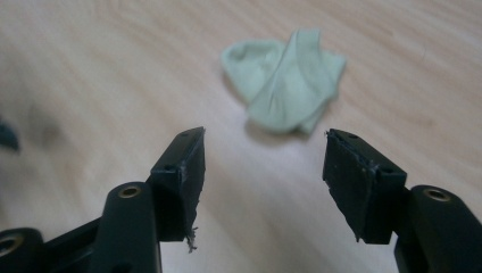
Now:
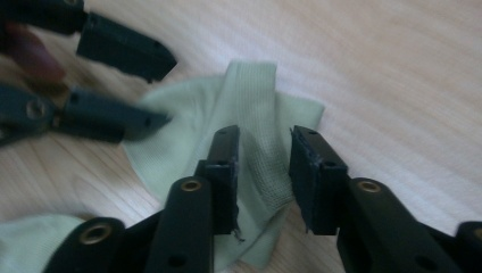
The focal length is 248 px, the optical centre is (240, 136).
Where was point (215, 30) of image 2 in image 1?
[219, 110]
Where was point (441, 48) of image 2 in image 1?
[381, 146]
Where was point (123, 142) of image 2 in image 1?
moved
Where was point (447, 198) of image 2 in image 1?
[371, 262]
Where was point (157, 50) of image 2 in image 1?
moved
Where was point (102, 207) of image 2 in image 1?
hidden
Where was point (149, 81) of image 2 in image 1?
moved
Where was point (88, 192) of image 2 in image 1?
hidden
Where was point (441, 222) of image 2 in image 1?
out of view
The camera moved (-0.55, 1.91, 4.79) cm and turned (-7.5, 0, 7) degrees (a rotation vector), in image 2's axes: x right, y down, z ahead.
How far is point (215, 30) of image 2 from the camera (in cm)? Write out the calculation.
Same point in image 1: (219, 110)
Lens distortion: small
Corrected for the turn = (219, 110) rotated by (7.5, 0, -7) degrees = (213, 79)
Disparity in y = 79 − 30 = 49 px
Pixels from centre = 79 − 136 = -57 px
Depth = (focal length × move down − pixels from centre × move ahead) ÷ disparity = (248 × 1.91 − (-57) × 4.79) ÷ 49 = (473.68 − (-273.03)) ÷ 49 = 746.71 ÷ 49 = 15.2 cm
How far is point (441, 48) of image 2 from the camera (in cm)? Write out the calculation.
Same point in image 1: (381, 146)
Lens distortion: small
Corrected for the turn = (381, 146) rotated by (7.5, 0, -7) degrees = (380, 96)
Disparity in x = 380 − 441 = -61 px
Pixels from centre = 380 − 240 = 140 px
Depth = (focal length × move right − pixels from centre × move ahead) ÷ disparity = (248 × (-0.55) − 140 × 4.79) ÷ (-61) = (-136.4 − 670.6) ÷ (-61) = -807 ÷ (-61) = 13.2 cm
